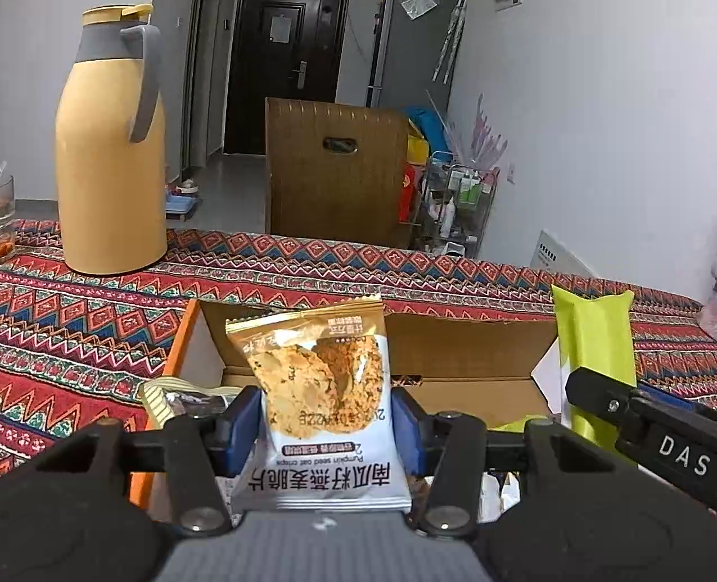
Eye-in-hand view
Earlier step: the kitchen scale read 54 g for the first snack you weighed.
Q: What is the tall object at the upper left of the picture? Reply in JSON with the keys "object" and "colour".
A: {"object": "thermos jug", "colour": "pale yellow"}
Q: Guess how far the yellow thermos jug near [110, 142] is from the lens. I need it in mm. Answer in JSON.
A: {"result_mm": 361}
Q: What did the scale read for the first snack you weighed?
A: 54 g
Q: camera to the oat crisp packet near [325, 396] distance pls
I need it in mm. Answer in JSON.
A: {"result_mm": 144}
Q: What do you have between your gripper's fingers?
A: I have a packet of pumpkin seed oat crisps between them.
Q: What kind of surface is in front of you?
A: It is a table covered with a red patterned cloth.
